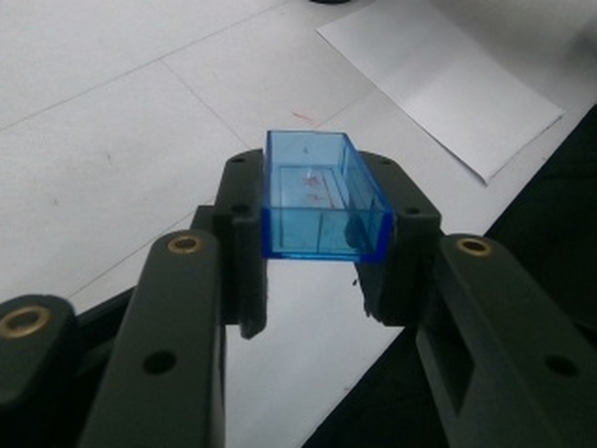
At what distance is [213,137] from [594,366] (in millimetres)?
193

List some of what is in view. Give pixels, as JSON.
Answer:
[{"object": "blue cap", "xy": [323, 196]}]

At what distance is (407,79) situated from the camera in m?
0.27

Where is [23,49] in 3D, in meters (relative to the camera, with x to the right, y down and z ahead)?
(-0.151, -0.096, 0.214)

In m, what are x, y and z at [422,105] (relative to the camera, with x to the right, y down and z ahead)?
(0.080, -0.076, 0.264)

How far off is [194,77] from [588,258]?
24.9cm

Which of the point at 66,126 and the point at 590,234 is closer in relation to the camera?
the point at 66,126

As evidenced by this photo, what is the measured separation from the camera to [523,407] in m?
0.05

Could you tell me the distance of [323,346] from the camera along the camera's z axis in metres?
0.18

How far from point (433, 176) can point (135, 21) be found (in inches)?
7.97

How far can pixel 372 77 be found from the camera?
26.5 centimetres

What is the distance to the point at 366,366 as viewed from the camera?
179mm

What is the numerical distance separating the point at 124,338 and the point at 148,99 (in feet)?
0.62

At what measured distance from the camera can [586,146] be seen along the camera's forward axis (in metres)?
0.31

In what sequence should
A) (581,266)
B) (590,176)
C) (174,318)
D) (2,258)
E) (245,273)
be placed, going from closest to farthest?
(174,318) < (245,273) < (2,258) < (581,266) < (590,176)

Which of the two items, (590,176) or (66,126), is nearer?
(66,126)

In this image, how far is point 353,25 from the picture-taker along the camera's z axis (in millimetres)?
286

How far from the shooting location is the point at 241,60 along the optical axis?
9.71 inches
